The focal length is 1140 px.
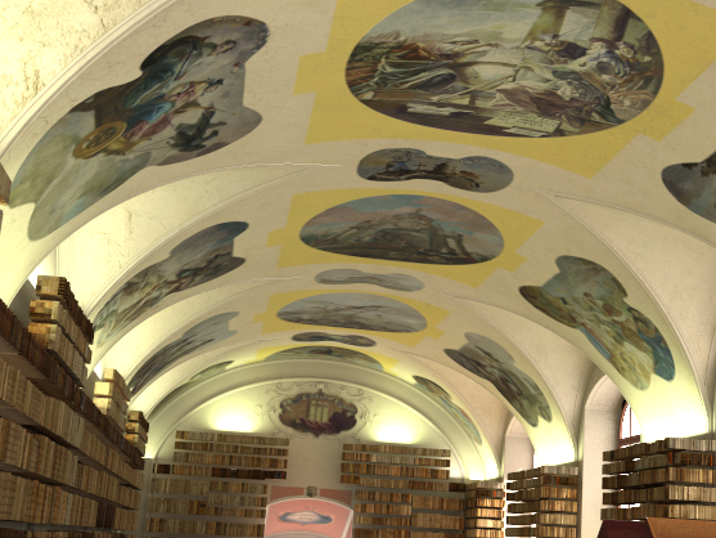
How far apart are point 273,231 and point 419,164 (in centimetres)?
406

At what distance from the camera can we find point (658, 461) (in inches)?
780

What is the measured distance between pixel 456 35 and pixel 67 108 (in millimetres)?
4383

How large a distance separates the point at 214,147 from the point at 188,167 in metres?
0.56

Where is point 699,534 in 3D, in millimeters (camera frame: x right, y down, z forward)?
(1764, 1373, 5744)

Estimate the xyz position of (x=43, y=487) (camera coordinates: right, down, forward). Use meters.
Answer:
(-3.91, 2.72, 14.69)

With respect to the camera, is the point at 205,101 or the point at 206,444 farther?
the point at 206,444

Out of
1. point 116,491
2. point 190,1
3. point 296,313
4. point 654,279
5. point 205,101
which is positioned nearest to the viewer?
point 190,1

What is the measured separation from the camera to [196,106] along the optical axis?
13.5 metres

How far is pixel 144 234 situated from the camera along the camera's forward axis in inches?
718

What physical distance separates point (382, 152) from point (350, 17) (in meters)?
4.83

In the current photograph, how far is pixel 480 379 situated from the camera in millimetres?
31143

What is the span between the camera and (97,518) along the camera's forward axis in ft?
71.0

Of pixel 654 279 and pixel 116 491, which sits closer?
pixel 654 279

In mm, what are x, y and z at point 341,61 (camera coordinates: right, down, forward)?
(-187, -2435, 13468)

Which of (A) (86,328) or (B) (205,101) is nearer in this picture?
(B) (205,101)

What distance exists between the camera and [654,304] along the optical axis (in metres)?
19.4

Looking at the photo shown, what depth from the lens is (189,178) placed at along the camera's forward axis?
56.7 ft

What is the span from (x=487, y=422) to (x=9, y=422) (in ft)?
79.0

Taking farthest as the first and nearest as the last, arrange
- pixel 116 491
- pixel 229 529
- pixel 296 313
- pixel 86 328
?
pixel 229 529
pixel 296 313
pixel 116 491
pixel 86 328

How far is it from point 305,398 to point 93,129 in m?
24.7

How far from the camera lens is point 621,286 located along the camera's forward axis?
1979 centimetres

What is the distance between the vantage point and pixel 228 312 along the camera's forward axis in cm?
2689
